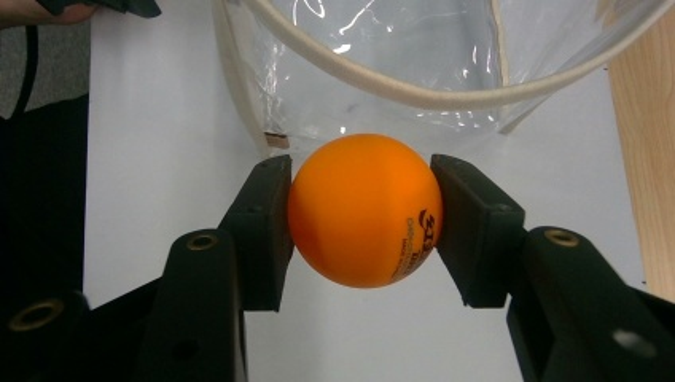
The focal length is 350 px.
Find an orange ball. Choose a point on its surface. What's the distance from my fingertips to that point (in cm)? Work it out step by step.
Where the fingertips would meet: pixel (364, 210), depth ≈ 11.2 cm
Orange ball: pixel (363, 198), depth ≈ 8.5 cm
Forward = object depth - fingertip depth = 8.5 - 11.2 = -2.7 cm
Right of the fingertips ≈ -0.2 cm
Down from the fingertips ≈ -0.5 cm
Straight-line distance = √(forward² + right² + down²) = √((-2.7)² + (-0.2)² + (-0.5)²) = 2.8 cm
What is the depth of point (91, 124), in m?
0.326
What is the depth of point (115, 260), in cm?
30.9
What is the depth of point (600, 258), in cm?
6.5
